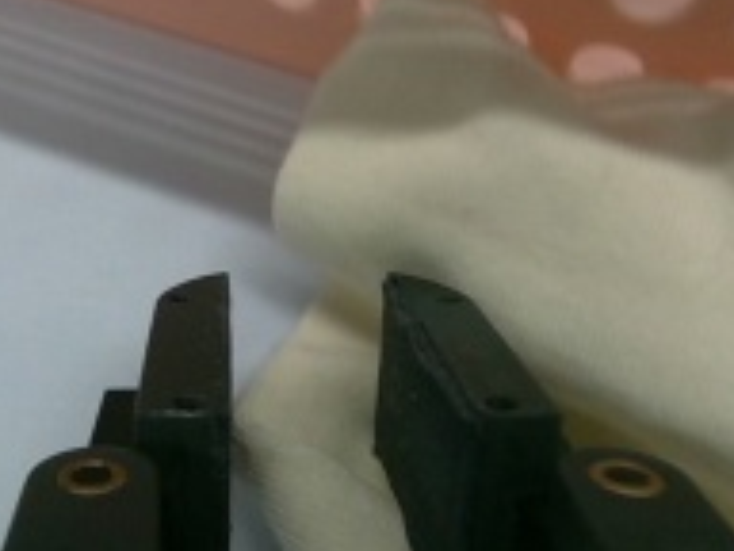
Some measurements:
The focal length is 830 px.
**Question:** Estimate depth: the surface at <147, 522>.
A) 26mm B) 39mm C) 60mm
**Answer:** C) 60mm

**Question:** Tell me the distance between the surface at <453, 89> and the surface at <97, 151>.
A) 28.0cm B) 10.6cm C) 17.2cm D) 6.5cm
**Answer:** D) 6.5cm

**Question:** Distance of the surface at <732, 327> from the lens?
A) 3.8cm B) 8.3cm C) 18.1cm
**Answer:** B) 8.3cm

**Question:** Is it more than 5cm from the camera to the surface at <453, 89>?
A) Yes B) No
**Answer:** A) Yes

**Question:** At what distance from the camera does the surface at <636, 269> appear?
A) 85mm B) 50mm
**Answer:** A) 85mm

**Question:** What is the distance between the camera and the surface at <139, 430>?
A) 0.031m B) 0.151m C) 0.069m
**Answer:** C) 0.069m

